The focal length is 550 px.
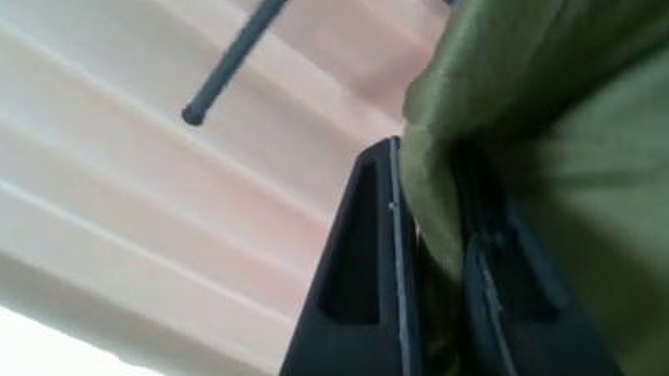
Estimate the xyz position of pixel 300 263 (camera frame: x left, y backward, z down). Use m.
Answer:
(0.062, -1.019, 0.139)

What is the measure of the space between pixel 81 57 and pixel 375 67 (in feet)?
1.34

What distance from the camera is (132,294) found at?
1.14 metres

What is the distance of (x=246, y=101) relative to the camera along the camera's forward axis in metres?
0.79

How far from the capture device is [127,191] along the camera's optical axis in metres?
0.94

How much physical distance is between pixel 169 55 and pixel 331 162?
0.28m

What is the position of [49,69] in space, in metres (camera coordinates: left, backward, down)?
(0.402, -0.798, -0.168)

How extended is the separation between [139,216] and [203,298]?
241 mm

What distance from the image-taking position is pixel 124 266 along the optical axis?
1085 mm

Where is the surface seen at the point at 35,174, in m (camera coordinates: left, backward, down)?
(0.495, -0.943, -0.023)

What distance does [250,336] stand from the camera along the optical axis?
120.9cm

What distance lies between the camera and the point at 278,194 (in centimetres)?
90.1

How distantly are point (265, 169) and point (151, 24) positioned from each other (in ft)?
0.88

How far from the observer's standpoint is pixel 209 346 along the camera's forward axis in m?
1.25

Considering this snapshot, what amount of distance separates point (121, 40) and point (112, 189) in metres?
0.29

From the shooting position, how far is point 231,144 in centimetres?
84.3

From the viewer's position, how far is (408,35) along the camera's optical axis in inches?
27.01

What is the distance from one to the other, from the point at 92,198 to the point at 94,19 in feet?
1.13
